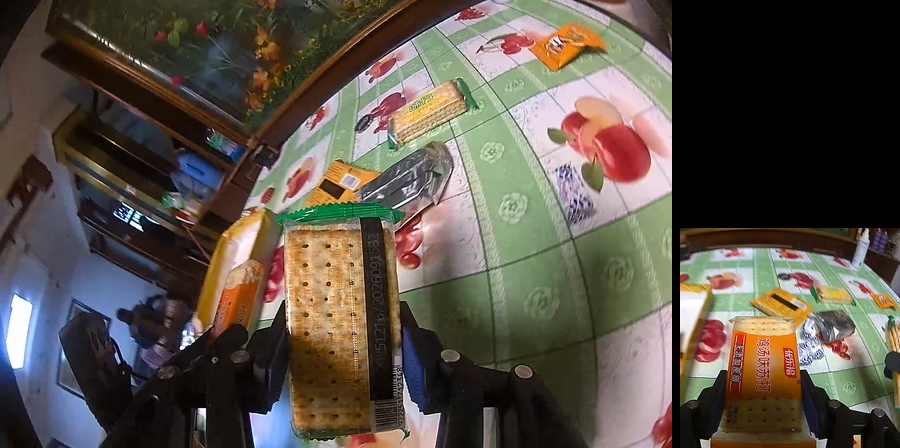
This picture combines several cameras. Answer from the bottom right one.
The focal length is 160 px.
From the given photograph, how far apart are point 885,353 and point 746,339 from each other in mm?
277

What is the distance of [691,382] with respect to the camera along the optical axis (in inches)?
6.95

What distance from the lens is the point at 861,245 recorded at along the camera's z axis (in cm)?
49.9

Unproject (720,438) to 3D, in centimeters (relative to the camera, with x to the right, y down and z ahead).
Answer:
(-3.8, 6.1, 7.4)

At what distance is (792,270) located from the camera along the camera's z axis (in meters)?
0.43

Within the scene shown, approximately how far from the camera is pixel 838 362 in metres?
0.24

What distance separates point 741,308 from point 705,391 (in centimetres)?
22.6

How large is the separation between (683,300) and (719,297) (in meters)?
0.08

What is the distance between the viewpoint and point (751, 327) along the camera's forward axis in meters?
0.14

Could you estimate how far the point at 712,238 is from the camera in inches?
35.65

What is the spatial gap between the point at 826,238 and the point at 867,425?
4.573 ft

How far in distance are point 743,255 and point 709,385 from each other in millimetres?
442

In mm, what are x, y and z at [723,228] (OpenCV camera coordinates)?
(-447, -793, 865)

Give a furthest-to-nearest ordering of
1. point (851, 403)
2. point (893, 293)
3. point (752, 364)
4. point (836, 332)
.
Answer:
point (893, 293) > point (836, 332) > point (851, 403) > point (752, 364)

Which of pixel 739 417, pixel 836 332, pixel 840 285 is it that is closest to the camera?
pixel 739 417

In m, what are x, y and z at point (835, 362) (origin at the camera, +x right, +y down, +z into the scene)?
(0.073, 0.038, 0.244)

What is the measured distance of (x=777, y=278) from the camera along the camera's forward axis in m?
0.39

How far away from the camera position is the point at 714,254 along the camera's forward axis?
1.487 ft

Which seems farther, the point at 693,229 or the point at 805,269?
the point at 693,229

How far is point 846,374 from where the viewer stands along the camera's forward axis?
23.2 centimetres

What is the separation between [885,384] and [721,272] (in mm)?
455

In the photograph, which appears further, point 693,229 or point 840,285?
point 693,229
